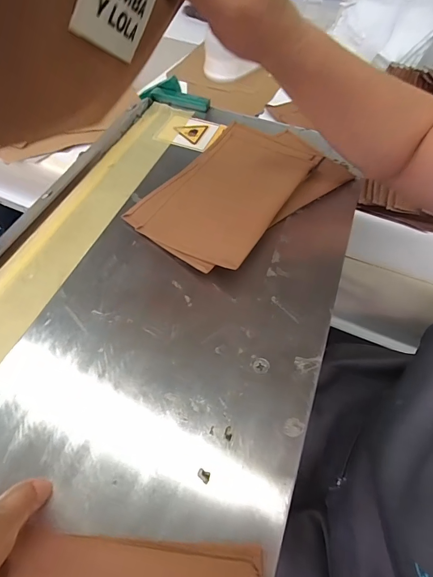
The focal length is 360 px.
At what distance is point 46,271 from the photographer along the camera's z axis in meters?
0.311

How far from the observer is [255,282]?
1.029 ft

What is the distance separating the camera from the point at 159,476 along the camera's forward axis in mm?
237

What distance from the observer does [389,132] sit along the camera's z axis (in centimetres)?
32.4

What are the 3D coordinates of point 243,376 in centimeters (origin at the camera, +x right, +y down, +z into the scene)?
(1.9, 6.5, 26.8)

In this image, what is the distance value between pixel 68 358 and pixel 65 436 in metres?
0.055

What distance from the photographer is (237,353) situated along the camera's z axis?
27.7 cm

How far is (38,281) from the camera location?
30.5cm

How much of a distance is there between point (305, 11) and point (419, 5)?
22.9 centimetres

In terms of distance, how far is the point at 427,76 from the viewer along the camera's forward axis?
62.4cm

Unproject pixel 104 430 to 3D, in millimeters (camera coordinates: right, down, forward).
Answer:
(-77, 97, 247)

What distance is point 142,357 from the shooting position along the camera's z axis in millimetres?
273

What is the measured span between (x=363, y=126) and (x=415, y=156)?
0.067 metres

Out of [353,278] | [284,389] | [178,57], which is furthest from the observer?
[178,57]

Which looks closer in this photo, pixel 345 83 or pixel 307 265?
pixel 345 83

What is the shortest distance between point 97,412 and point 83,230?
17.5 cm

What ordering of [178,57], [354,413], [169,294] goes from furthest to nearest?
[178,57] > [354,413] > [169,294]

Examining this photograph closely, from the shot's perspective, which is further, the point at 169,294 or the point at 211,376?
the point at 169,294

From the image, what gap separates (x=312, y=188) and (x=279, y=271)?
11.0 centimetres

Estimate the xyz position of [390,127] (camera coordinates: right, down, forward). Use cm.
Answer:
(15.8, -14.6, 32.0)

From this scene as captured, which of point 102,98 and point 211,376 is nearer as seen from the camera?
point 102,98

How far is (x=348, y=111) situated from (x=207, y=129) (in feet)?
0.615

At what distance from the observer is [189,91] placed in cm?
75.5
